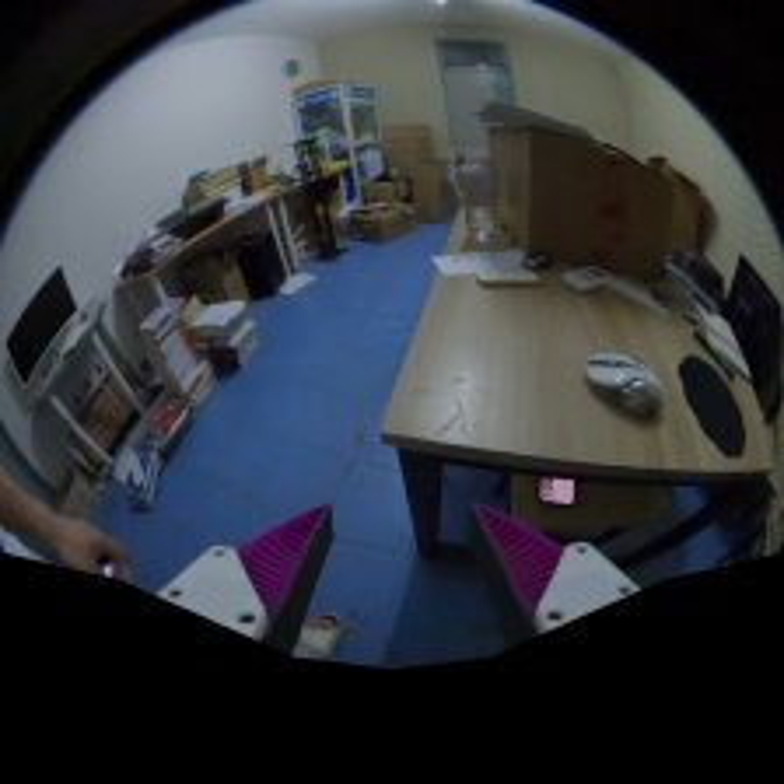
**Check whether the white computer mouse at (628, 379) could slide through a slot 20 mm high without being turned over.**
No

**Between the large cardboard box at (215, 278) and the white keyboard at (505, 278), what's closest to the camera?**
The white keyboard

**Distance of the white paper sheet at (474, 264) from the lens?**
554 mm

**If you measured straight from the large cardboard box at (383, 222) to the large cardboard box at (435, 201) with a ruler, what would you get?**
771 mm

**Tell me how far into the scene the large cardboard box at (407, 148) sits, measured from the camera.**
2399 mm

